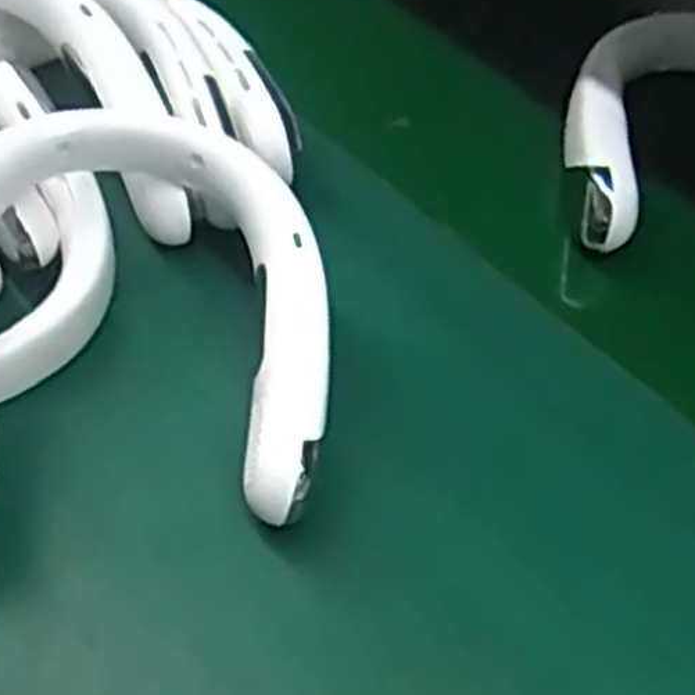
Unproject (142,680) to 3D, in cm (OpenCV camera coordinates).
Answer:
(-8.9, 14.4, 44.9)

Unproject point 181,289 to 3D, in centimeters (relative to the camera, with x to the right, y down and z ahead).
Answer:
(-9.1, -3.2, 57.5)

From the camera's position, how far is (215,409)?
523mm

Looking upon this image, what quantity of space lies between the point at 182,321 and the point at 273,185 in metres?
0.088

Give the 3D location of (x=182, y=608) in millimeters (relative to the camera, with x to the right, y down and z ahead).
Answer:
(-74, 117, 468)

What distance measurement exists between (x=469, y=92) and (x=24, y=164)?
0.287m

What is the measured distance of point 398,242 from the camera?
2.026 feet

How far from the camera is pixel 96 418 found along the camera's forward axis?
52.2 centimetres

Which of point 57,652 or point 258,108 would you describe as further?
point 258,108

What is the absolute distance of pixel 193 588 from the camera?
1.554 ft

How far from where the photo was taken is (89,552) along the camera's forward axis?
0.479 metres

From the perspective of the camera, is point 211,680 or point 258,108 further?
point 258,108

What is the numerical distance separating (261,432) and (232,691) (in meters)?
0.113

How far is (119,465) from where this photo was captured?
19.91 inches

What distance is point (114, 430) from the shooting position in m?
0.518

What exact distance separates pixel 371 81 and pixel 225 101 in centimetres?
11.8

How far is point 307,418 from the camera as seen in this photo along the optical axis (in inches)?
18.74

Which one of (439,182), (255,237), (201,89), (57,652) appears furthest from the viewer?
(439,182)

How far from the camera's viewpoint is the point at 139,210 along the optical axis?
22.53 inches

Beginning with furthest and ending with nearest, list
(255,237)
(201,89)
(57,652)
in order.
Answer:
(201,89)
(255,237)
(57,652)

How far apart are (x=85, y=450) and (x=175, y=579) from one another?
0.083 metres

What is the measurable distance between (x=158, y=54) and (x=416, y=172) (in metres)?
0.174

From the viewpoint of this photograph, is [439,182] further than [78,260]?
Yes
